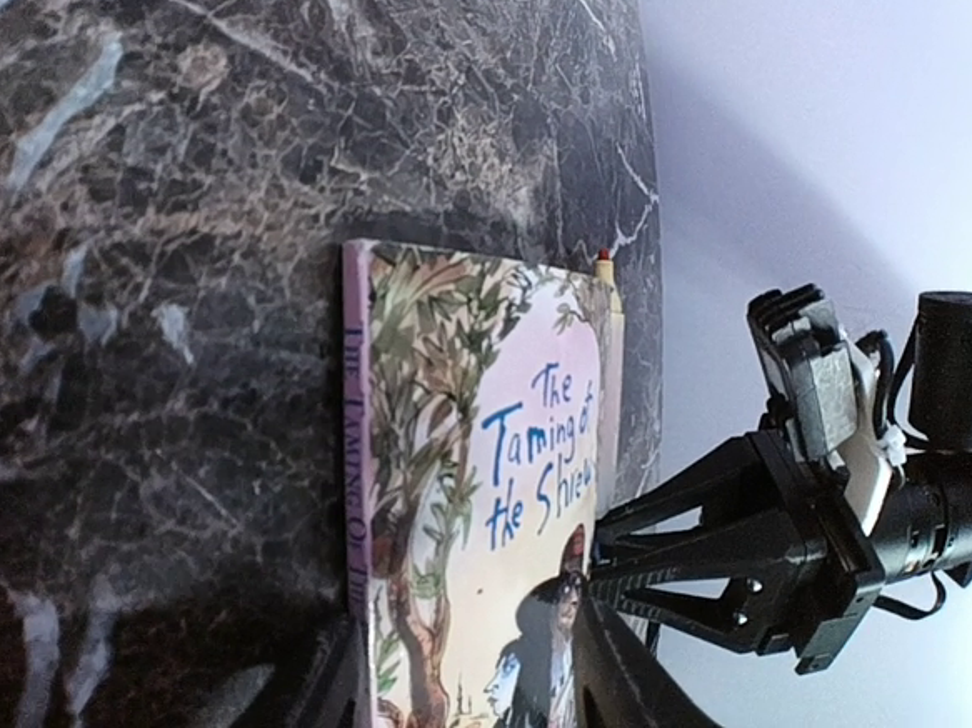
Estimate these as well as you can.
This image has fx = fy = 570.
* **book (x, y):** column 470, row 462
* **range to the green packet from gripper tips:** Not in the image
